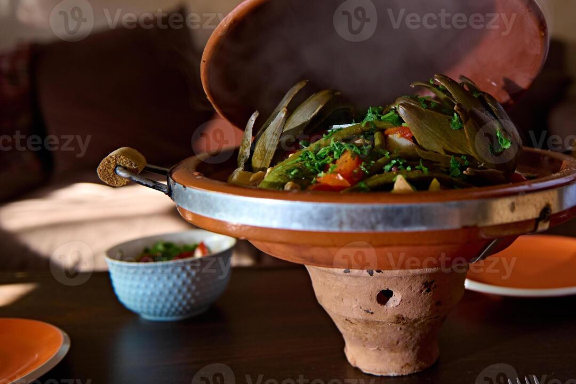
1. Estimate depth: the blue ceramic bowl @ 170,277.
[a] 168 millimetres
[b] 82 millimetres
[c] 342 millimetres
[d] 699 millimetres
d
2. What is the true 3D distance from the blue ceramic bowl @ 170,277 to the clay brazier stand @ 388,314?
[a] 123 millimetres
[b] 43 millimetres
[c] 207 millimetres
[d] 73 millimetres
c
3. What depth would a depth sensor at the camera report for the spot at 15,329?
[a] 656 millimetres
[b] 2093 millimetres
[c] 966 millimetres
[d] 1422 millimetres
a
